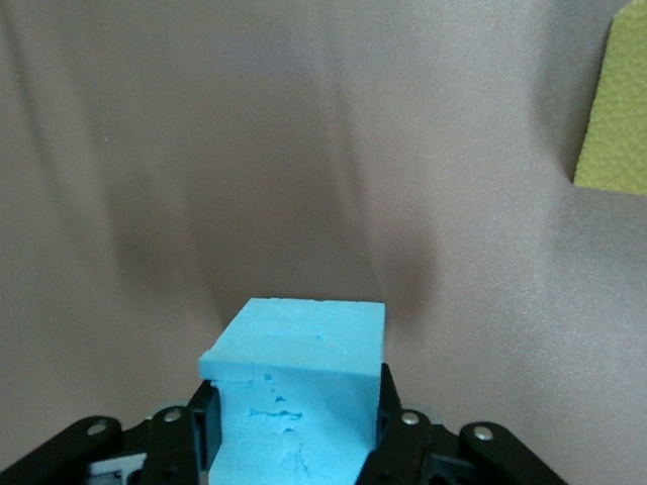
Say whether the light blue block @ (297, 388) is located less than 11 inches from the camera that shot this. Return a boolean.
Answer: True
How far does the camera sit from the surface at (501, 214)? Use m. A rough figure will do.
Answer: The camera is 0.16 metres from the surface at (501, 214).
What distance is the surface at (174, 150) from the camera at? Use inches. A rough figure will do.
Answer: Depth: 7 inches.
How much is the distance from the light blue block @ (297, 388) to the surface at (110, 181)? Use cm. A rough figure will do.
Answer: Roughly 14 centimetres in a straight line.
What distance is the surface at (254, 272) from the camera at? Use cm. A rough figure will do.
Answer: Looks like 18 centimetres.
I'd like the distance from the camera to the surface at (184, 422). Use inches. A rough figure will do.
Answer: Maybe 4 inches.
